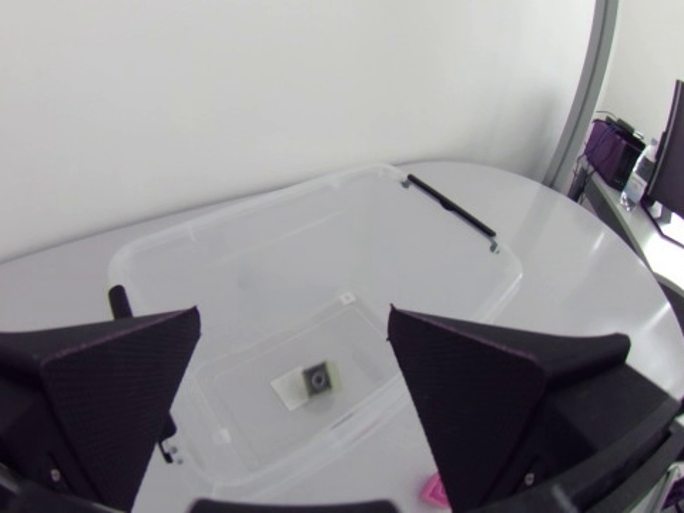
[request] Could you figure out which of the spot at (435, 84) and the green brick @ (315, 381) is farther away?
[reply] the spot at (435, 84)
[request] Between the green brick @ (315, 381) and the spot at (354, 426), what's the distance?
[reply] 17.7 cm
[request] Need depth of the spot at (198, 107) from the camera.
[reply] 40.7 cm
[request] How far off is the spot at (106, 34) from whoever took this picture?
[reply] 25.6 cm
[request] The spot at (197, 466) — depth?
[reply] 11.2 cm
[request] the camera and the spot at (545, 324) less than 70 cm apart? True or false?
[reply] true
